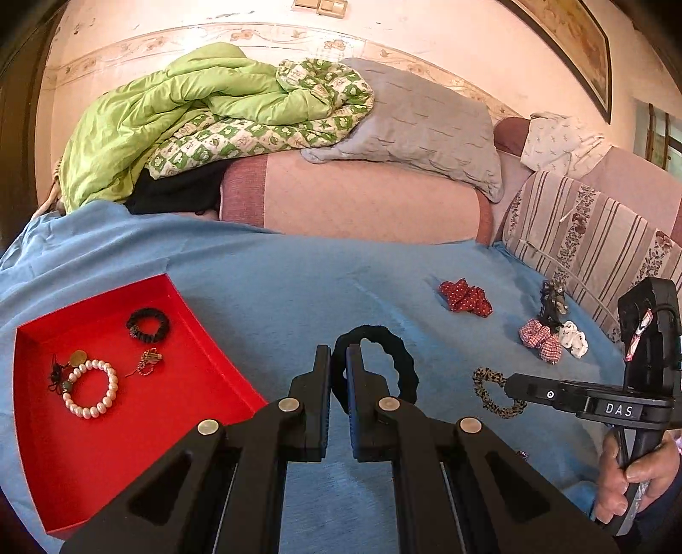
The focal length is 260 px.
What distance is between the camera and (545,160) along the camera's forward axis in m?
0.58

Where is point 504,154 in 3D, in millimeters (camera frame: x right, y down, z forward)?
(637, -502, 766)

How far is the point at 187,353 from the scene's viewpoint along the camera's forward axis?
233 mm

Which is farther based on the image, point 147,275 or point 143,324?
point 147,275

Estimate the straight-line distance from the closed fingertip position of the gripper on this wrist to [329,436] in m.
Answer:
0.12

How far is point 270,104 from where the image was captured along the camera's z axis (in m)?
0.47

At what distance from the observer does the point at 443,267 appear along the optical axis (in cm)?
54.9

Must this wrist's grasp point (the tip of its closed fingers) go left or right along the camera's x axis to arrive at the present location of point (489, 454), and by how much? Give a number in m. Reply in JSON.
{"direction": "right", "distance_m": 0.042}

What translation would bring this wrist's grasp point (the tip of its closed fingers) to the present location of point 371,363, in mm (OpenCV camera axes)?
(36, 53, 149)

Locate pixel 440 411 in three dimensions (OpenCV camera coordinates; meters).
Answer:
(0.106, 0.133, 0.237)

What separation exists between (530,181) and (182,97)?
1.00 meters

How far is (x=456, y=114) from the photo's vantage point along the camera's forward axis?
643mm

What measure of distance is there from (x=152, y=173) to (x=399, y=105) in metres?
0.64

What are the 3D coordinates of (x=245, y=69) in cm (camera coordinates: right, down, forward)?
(-22.9, -52.7, 44.7)

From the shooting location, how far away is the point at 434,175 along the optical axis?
2.170 ft

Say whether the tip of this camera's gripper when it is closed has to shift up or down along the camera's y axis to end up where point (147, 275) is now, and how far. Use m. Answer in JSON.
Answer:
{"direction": "up", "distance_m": 0.049}

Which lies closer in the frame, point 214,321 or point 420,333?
point 214,321

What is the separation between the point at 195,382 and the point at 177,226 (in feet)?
1.14

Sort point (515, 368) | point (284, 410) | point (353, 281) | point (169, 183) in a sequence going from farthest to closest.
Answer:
point (169, 183)
point (353, 281)
point (515, 368)
point (284, 410)

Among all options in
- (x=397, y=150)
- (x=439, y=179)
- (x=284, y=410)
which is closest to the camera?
(x=284, y=410)

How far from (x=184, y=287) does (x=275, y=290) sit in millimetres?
135

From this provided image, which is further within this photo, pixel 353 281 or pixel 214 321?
pixel 353 281

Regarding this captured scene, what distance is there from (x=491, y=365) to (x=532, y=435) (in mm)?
123

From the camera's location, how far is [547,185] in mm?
569

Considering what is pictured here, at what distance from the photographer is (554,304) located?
0.44m

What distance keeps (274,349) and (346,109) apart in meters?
0.55

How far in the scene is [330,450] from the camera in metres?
0.19
